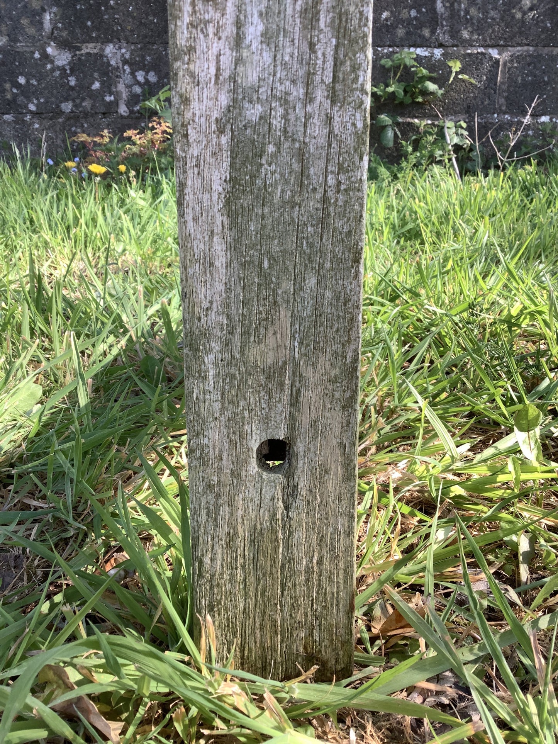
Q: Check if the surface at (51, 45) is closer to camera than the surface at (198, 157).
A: No
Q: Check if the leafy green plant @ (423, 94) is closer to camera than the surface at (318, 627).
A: No
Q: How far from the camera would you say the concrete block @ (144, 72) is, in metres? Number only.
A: 2.24
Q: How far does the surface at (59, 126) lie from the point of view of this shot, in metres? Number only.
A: 2.28
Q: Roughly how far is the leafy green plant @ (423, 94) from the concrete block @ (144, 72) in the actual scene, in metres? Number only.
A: 0.90
